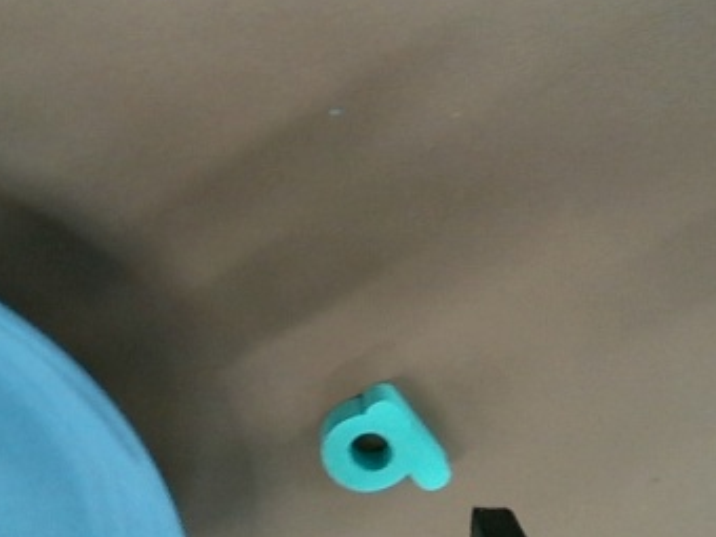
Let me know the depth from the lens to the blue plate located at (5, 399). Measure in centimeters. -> approximately 18.9 cm
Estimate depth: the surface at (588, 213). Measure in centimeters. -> approximately 19.2 cm
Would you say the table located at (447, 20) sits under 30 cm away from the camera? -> yes
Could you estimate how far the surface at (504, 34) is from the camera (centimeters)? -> approximately 17.1 cm
